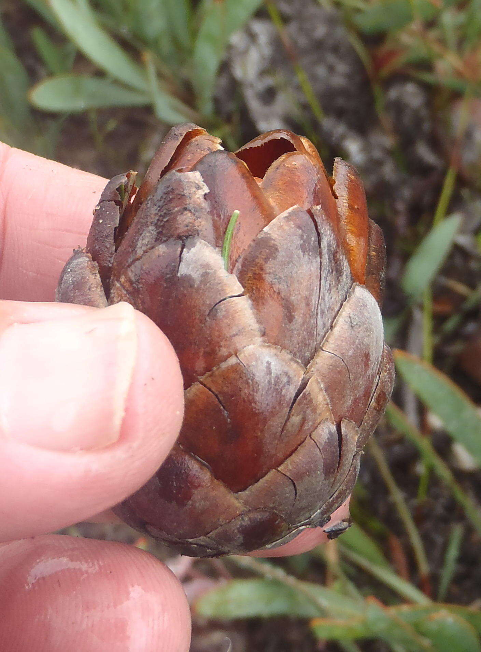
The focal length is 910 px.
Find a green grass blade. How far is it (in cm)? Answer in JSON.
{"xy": [388, 578], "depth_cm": 13.9}
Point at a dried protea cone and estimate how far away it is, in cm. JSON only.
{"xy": [250, 330], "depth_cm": 9.4}
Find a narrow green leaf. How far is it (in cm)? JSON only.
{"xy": [83, 94], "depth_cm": 16.5}
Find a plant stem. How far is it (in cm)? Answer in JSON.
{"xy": [402, 513], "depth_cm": 15.7}
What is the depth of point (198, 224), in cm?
9.5
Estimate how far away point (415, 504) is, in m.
0.162
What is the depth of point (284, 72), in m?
0.182
